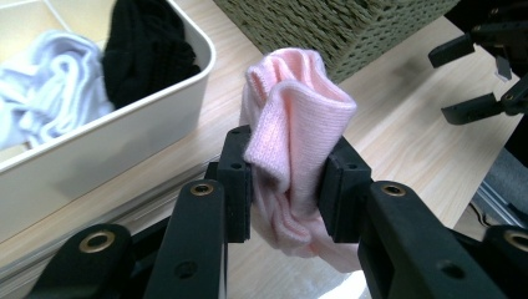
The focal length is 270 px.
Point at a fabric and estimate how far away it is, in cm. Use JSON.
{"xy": [148, 52], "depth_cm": 15.1}
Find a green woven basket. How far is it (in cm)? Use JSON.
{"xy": [350, 29], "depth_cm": 20.2}
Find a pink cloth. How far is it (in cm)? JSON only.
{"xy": [298, 109], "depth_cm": 8.3}
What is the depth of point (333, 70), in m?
0.24
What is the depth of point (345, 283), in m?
0.20
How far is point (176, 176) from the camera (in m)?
0.20
